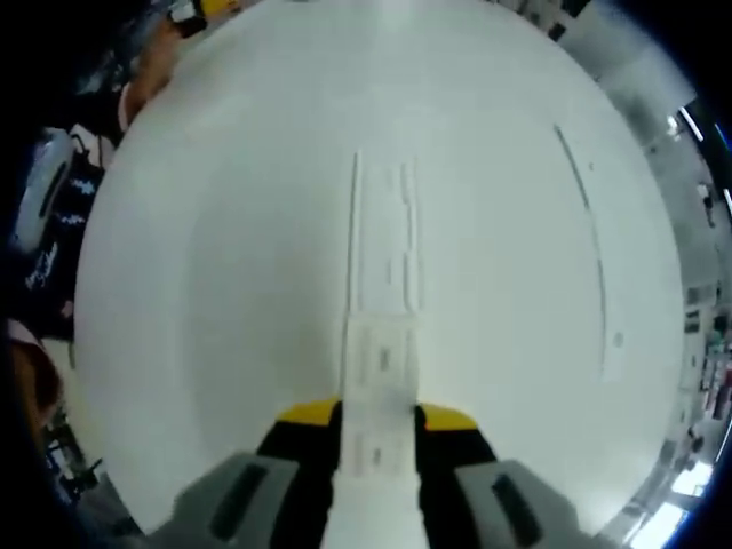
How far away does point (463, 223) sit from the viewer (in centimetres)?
14.0

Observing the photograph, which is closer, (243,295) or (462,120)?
(243,295)

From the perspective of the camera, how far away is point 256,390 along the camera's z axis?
0.115m

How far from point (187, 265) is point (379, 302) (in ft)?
0.410

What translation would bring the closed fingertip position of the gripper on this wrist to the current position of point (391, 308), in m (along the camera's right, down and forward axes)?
(-0.002, -0.046, 0.000)

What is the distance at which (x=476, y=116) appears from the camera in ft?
0.516

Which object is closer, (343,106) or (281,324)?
(281,324)

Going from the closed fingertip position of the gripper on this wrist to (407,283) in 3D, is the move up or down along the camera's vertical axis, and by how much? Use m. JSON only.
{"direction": "up", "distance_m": 0.059}

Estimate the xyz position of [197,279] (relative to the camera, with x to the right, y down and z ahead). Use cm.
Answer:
(-10.9, -0.7, 11.9)

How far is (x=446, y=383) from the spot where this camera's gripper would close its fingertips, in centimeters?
3.1

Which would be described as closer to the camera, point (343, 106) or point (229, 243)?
point (229, 243)

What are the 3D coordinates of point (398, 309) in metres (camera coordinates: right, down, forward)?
(0.013, 0.010, 0.128)

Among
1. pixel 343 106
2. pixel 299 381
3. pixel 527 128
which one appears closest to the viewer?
pixel 299 381

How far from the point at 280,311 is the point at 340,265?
4.1 cm

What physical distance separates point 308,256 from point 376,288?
0.137 ft

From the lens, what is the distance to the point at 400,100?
0.494 ft

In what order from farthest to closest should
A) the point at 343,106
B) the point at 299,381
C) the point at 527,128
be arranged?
the point at 527,128
the point at 343,106
the point at 299,381

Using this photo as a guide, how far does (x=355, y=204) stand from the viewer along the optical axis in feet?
0.442

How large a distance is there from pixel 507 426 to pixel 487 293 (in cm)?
9.4

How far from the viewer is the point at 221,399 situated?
112 mm

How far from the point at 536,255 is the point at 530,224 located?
0.024m

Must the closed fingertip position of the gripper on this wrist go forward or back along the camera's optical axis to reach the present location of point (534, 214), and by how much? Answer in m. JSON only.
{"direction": "forward", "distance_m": 0.021}

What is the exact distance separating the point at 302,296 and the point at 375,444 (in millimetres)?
89

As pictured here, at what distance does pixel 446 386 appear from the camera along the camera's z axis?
4.99 inches

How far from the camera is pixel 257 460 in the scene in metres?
0.058

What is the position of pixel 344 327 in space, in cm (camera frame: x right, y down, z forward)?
(-1.5, 1.9, 12.2)

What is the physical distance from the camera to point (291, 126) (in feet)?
0.454
